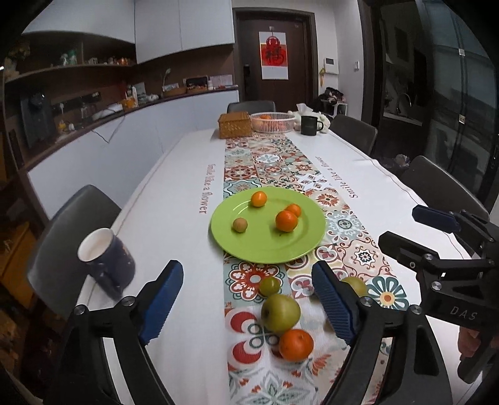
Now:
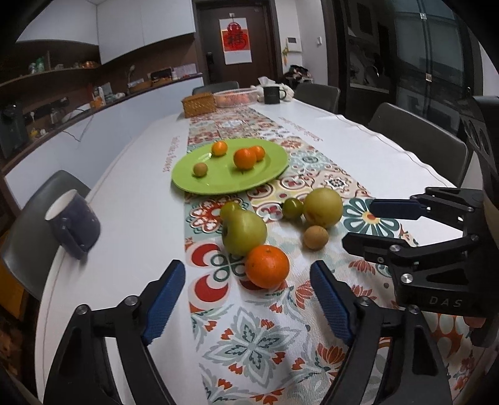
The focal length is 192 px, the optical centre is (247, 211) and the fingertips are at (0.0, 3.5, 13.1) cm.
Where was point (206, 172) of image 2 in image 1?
[245, 229]
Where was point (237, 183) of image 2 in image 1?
[276, 249]
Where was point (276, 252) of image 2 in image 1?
[306, 338]
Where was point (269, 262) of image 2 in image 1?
[299, 347]
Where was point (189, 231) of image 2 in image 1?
[228, 295]
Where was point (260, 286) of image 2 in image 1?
[288, 360]
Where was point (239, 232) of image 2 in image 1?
[278, 318]
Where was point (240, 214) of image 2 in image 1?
[280, 300]
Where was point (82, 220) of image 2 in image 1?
[117, 261]
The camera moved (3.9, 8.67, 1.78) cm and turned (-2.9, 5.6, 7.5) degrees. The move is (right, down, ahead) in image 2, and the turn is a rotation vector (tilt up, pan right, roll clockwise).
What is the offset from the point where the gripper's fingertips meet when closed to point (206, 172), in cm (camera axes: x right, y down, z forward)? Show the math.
Match in image 1: (245, 229)
Lens distortion: small
Without the rotation = (245, 229) rotated by (2.9, -5.6, -7.5) degrees = (228, 221)
Parallax in y = 221 - 172 = 49 px
Pixels from centre = 221 - 211 = 10 px
Depth = (focal length × move down - pixels from centre × move ahead) / parallax = (192 × 8.67 - 10 × 1.78) / 49 = (1664.64 - 17.8) / 49 = 1646.84 / 49 = 33.6 cm
Right of the camera ≈ -7.4 cm
Down from the camera ≈ -7.1 cm
From the fingertips = (right, down, depth) - fingertips = (-7.4, -7.1, 33.6) - (0.0, 3.5, 13.1) = (-7.4, -10.6, 20.5) cm
Between the fingers? no
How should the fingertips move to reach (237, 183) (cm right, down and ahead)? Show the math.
Match in image 1: (276, 249)
Lens distortion: small
Without the rotation = (276, 249) rotated by (2.9, -5.6, -7.5) degrees = (261, 236)
Parallax in y = 236 - 183 = 53 px
Pixels from centre = 236 - 211 = 25 px
Depth = (focal length × move down - pixels from centre × move ahead) / parallax = (192 × 8.67 - 25 × 1.78) / 53 = (1664.64 - 44.5) / 53 = 1620.14 / 53 = 30.6 cm
Right of the camera = (x - centre x) × depth / focal length = (237 - 247) × 30.6 / 192 = -1.6 cm
Down from the camera = (y - centre y) × depth / focal length = (183 - 211) × 30.6 / 192 = -4.5 cm
From the fingertips = (right, down, depth) - fingertips = (-1.6, -4.5, 30.6) - (0.0, 3.5, 13.1) = (-1.6, -8.0, 17.5) cm
Between the fingers? no
